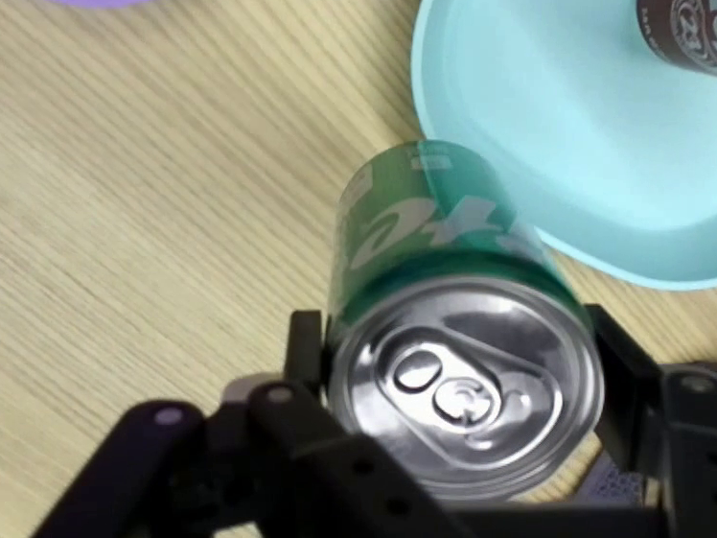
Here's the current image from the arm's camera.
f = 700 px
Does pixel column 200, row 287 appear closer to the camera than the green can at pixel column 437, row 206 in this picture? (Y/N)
N
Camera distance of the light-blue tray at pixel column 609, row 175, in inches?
11.6 in
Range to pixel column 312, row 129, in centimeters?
28.2 cm
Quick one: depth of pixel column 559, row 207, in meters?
0.292 m
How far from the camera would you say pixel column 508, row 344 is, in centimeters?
13.9 cm
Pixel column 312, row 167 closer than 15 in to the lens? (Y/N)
Y
